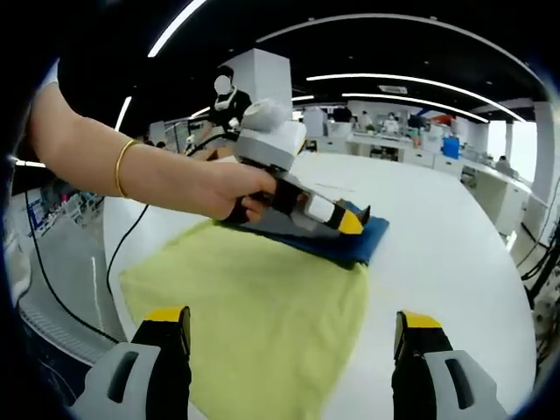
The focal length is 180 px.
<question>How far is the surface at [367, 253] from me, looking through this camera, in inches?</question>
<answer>9.6 inches</answer>
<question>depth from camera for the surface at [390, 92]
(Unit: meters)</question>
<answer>3.979 meters</answer>
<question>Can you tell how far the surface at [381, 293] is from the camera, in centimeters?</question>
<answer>18.9 centimeters</answer>
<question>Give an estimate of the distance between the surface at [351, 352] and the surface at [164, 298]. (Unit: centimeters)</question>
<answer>24.0 centimeters</answer>
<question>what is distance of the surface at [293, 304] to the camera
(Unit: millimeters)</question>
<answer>192 millimeters</answer>
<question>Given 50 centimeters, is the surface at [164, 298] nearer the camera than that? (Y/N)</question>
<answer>Y</answer>
